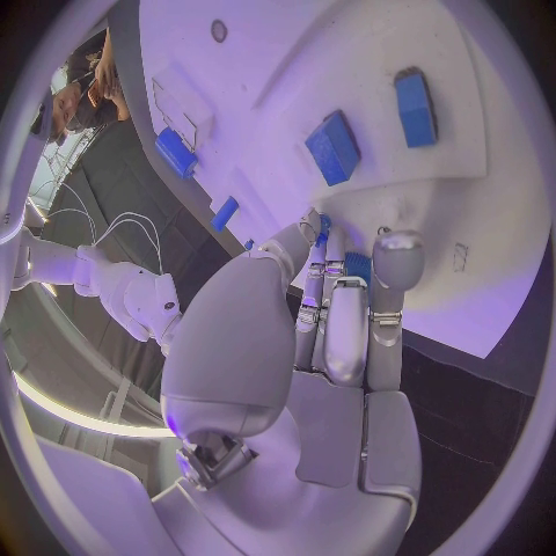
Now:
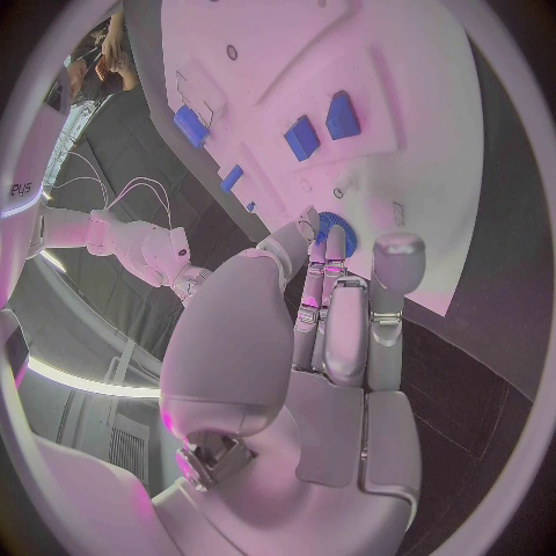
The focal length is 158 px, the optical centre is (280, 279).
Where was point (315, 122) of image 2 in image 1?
[356, 121]
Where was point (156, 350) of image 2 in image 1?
[153, 390]
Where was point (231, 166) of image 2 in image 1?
[223, 198]
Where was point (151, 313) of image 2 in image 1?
[146, 351]
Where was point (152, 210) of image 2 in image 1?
[144, 248]
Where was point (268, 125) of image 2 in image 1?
[272, 137]
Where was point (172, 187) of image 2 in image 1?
[166, 221]
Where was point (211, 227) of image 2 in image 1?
[207, 262]
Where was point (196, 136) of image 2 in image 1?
[181, 164]
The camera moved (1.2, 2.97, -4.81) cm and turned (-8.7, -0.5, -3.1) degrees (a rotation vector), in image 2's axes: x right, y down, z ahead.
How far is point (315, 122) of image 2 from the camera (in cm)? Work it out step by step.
Match in image 1: (356, 121)
Lens distortion: too large to triangulate
Estimated depth ≈ 9.1 cm
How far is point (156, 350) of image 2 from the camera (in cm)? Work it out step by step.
Match in image 1: (153, 390)
Lens distortion: too large to triangulate
Estimated depth ≈ 112.2 cm
